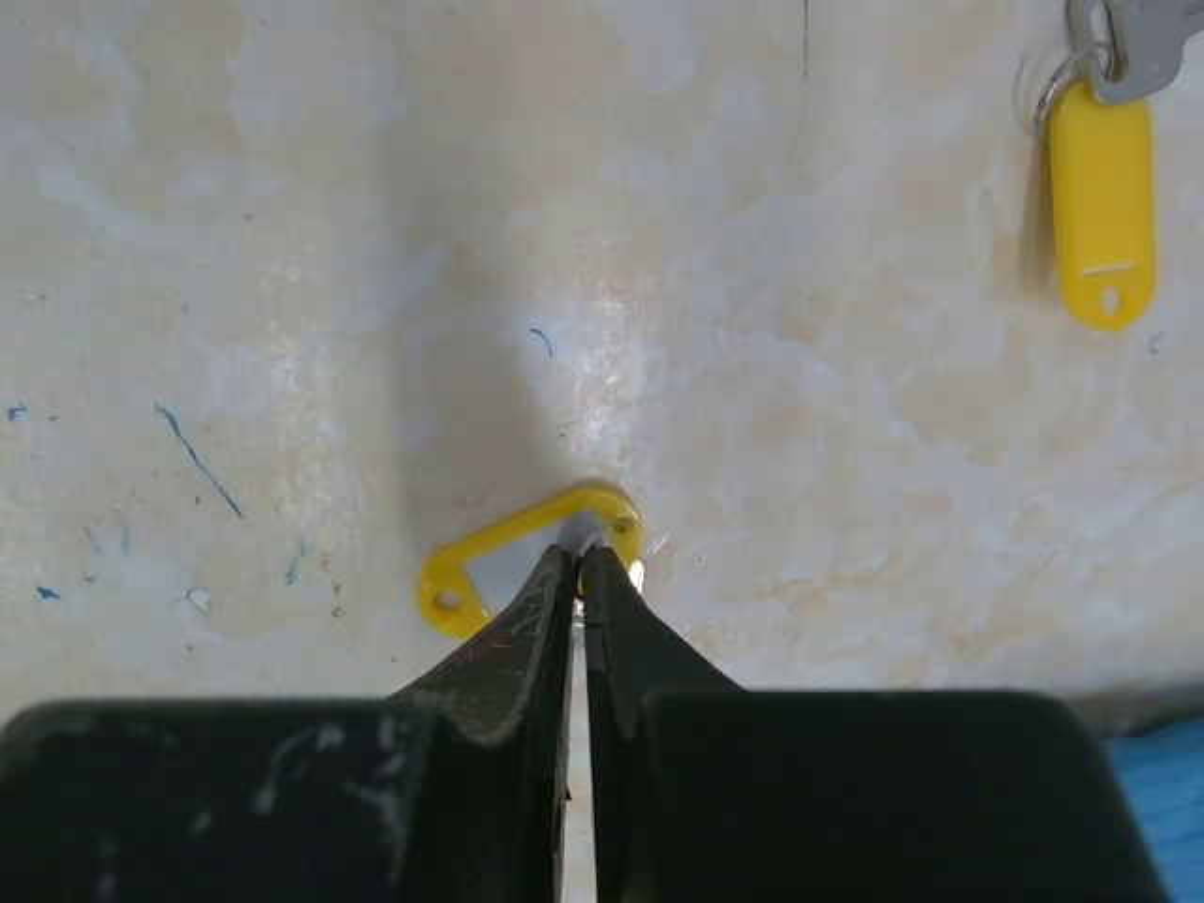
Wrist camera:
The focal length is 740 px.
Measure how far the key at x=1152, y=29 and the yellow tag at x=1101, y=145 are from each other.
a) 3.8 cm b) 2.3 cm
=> b) 2.3 cm
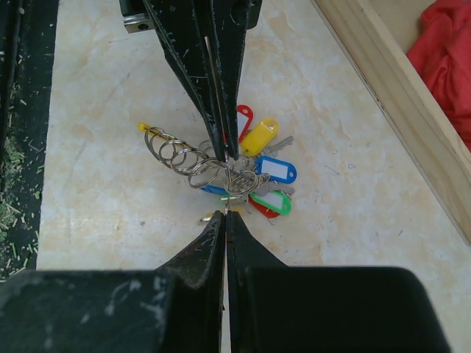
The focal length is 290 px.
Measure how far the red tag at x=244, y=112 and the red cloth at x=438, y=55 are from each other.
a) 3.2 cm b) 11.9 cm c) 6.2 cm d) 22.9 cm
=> d) 22.9 cm
